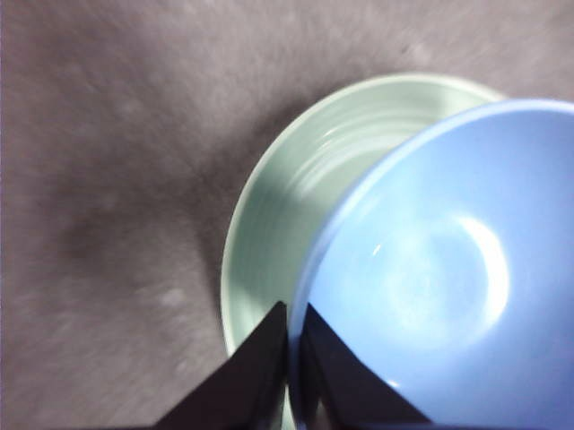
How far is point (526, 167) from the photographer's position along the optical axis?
5.78 inches

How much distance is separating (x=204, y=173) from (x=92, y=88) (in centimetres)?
6.1

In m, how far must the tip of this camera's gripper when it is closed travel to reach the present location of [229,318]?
0.050

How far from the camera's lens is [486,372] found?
163mm

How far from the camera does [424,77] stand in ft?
0.628

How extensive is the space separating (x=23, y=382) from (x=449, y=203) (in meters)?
0.186

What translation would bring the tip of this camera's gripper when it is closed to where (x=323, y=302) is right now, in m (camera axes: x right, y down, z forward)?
(0.010, 0.003, 0.029)

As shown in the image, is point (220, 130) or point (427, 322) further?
point (220, 130)

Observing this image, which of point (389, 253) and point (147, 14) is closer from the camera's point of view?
point (389, 253)

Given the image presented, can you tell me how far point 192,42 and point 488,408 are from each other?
0.203m

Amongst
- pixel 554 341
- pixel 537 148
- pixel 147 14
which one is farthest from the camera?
pixel 147 14

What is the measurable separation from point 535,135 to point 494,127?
1.4cm

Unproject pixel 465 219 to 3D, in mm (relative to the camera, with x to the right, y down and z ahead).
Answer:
(69, 1, 165)

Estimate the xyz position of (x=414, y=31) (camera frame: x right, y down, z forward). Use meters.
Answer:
(0.066, -0.101, 0.224)

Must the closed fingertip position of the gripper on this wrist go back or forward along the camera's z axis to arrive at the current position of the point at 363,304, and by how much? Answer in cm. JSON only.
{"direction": "forward", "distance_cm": 3.9}

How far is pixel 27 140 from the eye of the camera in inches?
6.90

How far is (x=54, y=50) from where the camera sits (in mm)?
181

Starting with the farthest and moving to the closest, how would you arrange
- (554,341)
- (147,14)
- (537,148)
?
(147,14) → (554,341) → (537,148)

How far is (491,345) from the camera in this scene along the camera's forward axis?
6.53 inches

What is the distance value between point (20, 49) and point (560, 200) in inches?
9.06

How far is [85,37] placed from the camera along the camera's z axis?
7.28 inches

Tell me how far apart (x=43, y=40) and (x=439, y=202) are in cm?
18.4

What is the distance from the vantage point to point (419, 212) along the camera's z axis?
16.2cm

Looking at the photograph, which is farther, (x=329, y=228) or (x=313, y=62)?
(x=313, y=62)

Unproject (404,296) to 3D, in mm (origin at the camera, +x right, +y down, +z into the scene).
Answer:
(45, 33, 167)

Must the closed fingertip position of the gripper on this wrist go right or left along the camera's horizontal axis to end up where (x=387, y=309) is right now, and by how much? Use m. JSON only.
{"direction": "right", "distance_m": 0.037}

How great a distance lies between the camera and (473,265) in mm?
169
